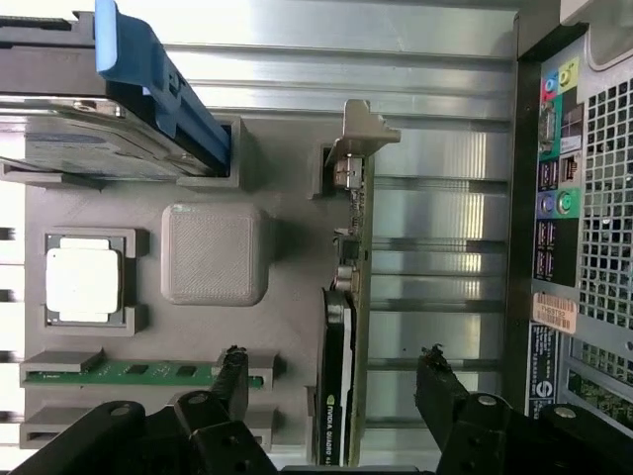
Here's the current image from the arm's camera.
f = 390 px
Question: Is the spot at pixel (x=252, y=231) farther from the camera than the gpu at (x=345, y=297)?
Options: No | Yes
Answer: No

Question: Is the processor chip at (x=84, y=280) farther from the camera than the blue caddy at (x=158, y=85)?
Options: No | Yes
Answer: Yes

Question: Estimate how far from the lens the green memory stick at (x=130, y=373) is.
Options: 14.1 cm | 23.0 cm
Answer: 23.0 cm

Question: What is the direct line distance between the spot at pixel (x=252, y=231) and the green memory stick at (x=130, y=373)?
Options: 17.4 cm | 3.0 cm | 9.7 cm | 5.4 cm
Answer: 17.4 cm

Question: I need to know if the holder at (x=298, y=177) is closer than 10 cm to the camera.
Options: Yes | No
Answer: No

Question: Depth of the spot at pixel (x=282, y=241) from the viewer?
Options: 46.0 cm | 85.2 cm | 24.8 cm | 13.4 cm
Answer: 24.8 cm

